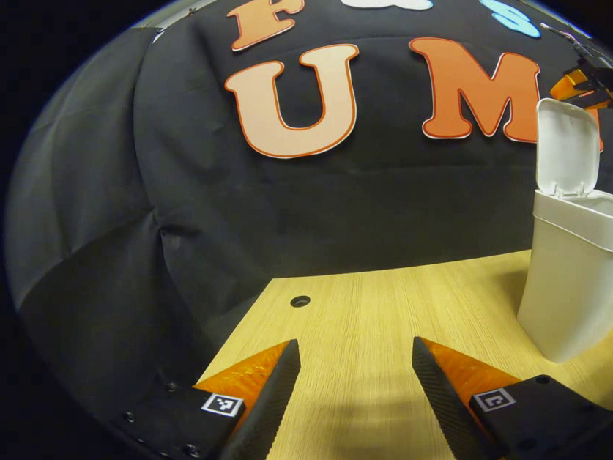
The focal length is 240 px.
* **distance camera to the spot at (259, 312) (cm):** 55.2
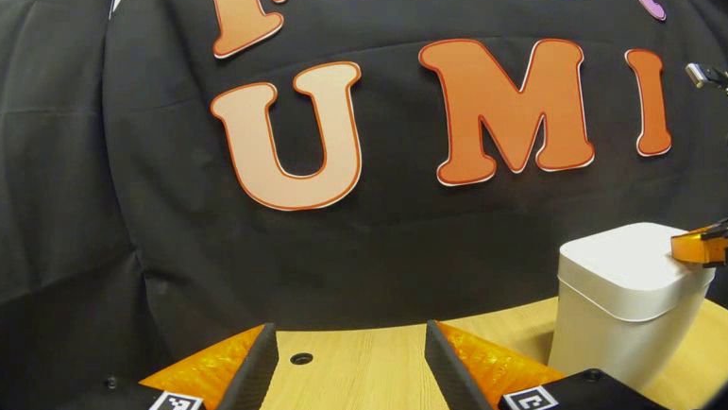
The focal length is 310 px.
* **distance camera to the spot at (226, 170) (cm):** 62.8
